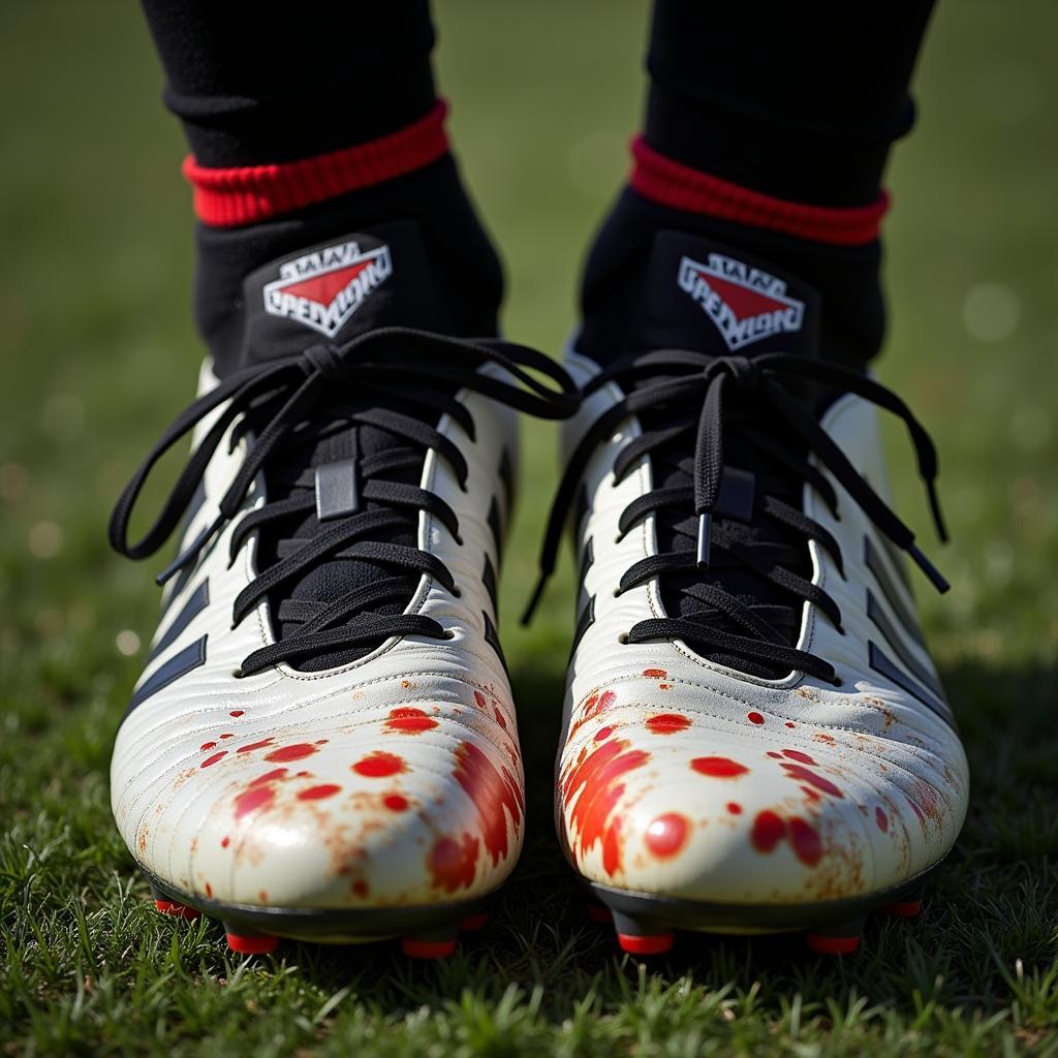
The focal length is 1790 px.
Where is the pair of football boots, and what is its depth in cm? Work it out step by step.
Position in the image: (403, 656)
Endpoints: (168, 605), (918, 636)
Size in pixels = √((918 − 168)² + (636 − 605)²) = 751 px
Actual size ≈ 20.2 cm
Distance = focal length × actual size ÷ size in pixels = 1790 × 20.2 ÷ 751 = 48.1 cm
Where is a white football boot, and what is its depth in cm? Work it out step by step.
Position in the image: (334, 628)
Endpoints: (302, 935), (376, 237)
Size in pixels = √((376 − 302)² + (935 − 237)²) = 702 px
Actual size ≈ 18.7 cm
Distance = focal length × actual size ÷ size in pixels = 1790 × 18.7 ÷ 702 = 47.7 cm
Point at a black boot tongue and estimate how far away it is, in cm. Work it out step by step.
Position in the image: (339, 293)
Endpoints: (244, 320), (428, 268)
Size in pixels = √((428 − 244)² + (320 − 268)²) = 191 px
Actual size ≈ 5.6 cm
Distance = focal length × actual size ÷ size in pixels = 1790 × 5.6 ÷ 191 = 52.5 cm
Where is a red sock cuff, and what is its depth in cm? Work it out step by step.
Position in the image: (312, 174)
Endpoints: (195, 206), (447, 139)
Size in pixels = √((447 − 195)² + (206 − 139)²) = 261 px
Actual size ≈ 7.6 cm
Distance = focal length × actual size ÷ size in pixels = 1790 × 7.6 ÷ 261 = 52.1 cm
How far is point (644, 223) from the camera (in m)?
0.553
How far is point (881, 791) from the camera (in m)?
0.435
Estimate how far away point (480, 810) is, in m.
0.428
